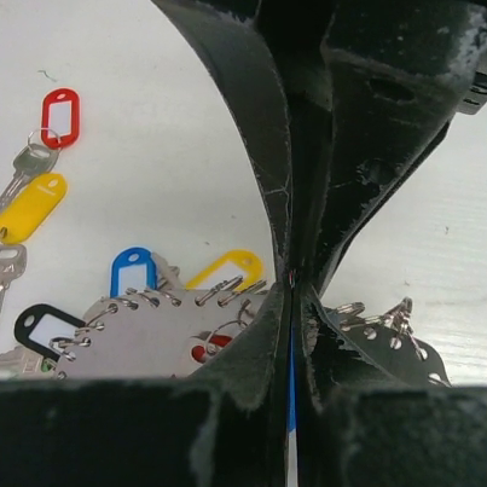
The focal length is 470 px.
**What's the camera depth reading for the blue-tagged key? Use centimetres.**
Maybe 24.5 centimetres.

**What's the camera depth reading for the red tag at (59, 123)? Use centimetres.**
Maybe 28.9 centimetres.

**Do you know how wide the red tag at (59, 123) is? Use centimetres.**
Maybe 2.4 centimetres.

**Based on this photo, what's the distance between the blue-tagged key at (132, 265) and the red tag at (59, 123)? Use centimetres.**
About 11.3 centimetres, straight-line.

